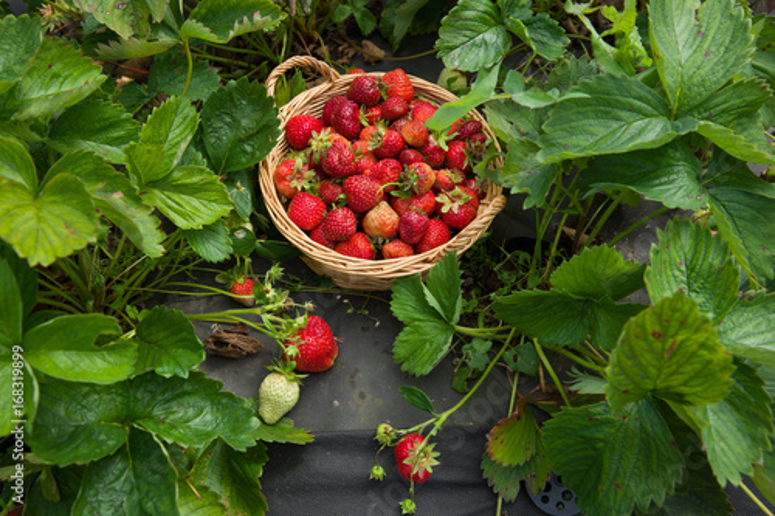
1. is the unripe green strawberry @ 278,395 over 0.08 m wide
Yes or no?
No.
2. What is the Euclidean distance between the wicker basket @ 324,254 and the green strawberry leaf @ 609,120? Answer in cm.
26.2 cm.
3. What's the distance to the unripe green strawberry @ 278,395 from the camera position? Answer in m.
0.661 m.
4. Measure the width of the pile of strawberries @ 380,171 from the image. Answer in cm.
18.3 cm.
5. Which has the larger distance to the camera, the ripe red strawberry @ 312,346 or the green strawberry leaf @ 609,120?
The ripe red strawberry.
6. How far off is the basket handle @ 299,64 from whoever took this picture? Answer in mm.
742 mm.
